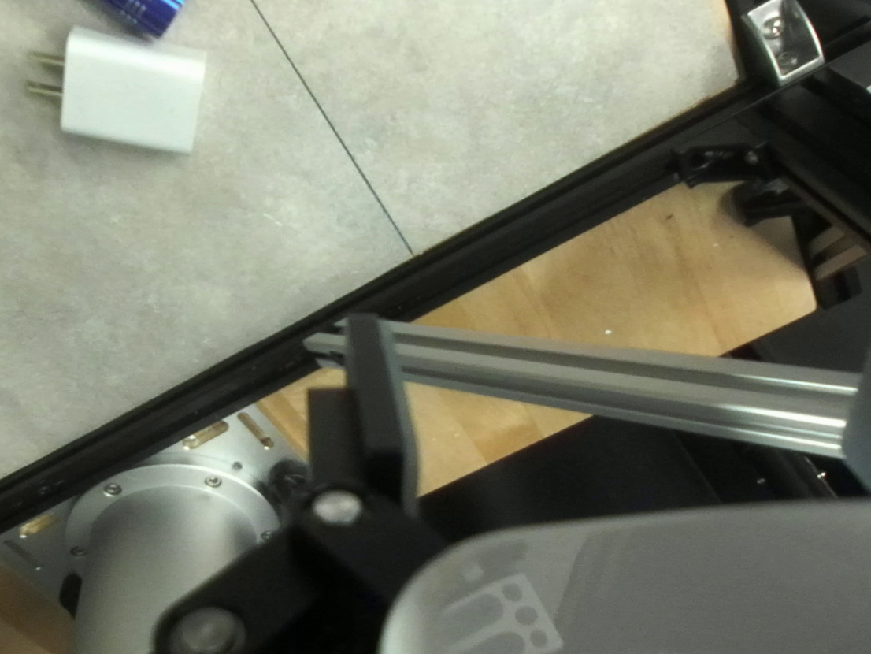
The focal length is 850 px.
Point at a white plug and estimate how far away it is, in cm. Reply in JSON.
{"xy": [132, 80], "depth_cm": 32.2}
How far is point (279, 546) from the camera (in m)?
0.11
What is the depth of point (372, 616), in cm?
9.5
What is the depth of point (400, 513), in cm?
10.5
